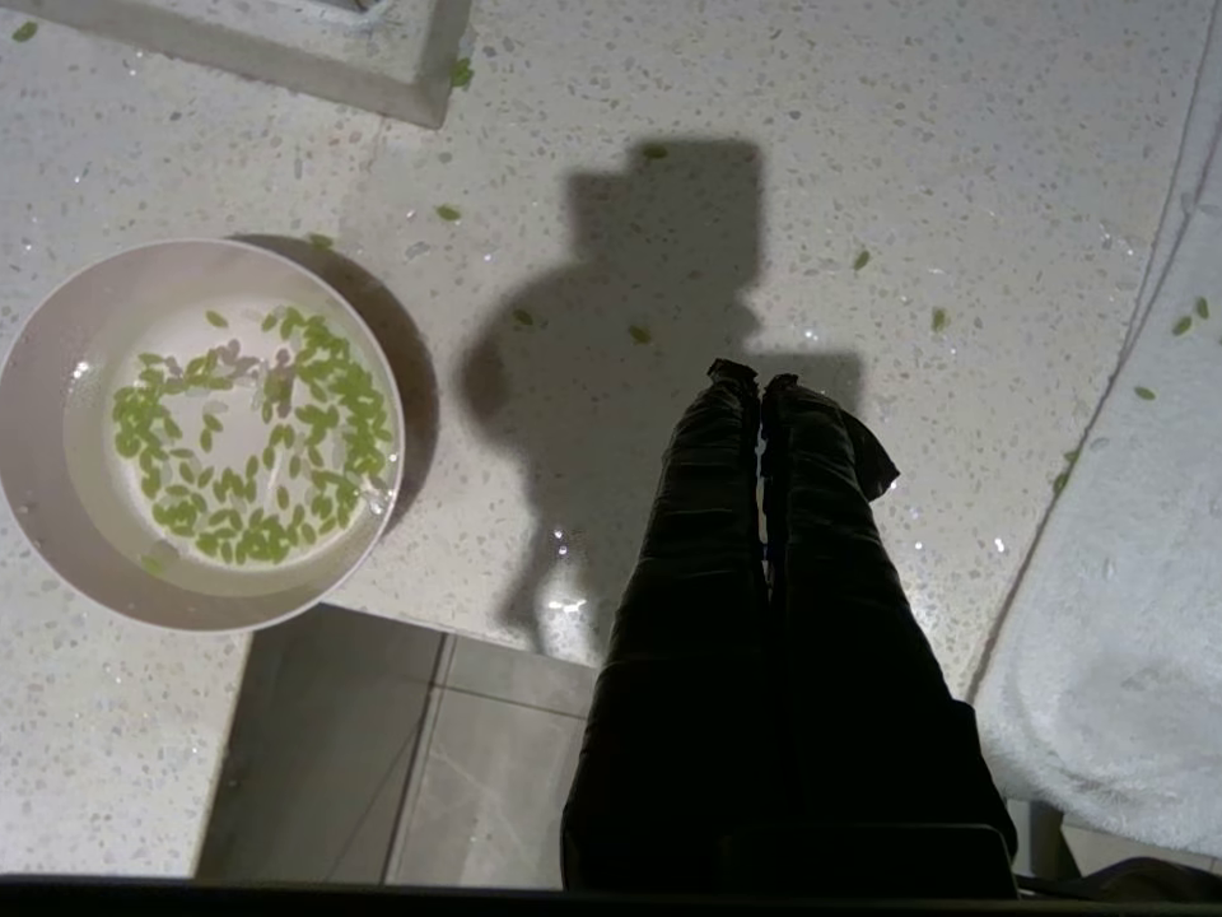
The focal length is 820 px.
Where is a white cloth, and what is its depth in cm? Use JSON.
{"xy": [1216, 555], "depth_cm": 33.3}
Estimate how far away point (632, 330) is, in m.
0.321
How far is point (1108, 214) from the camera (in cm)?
33.6
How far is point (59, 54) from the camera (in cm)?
29.6
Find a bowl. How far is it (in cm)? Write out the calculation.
Position in the image: (197, 447)
Edge pixels: (197, 240), (197, 631)
Apparent span = 631 - 240 = 391 px
Physical span ≈ 12.8 cm
Distance = focal length × physical span / apparent span = 820 × 12.8 / 391 = 26.8 cm
